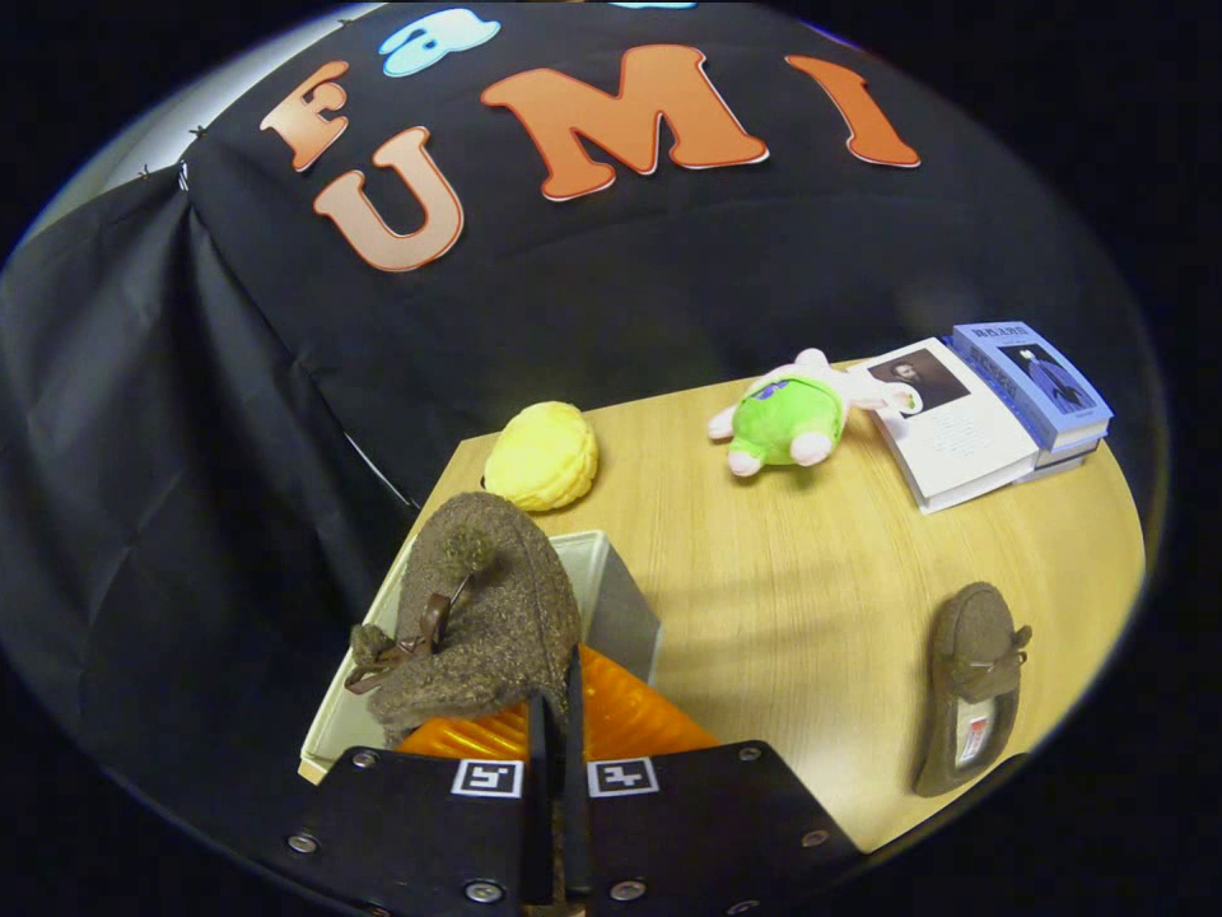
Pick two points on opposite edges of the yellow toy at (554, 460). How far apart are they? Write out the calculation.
Physical size ≈ 14.0 cm
Edge pixels: (501, 434), (593, 480)
Size in the image = √((593 - 501)² + (480 - 434)²) = 103 px
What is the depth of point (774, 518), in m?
0.41
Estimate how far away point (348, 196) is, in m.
0.51
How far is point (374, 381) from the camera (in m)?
0.82
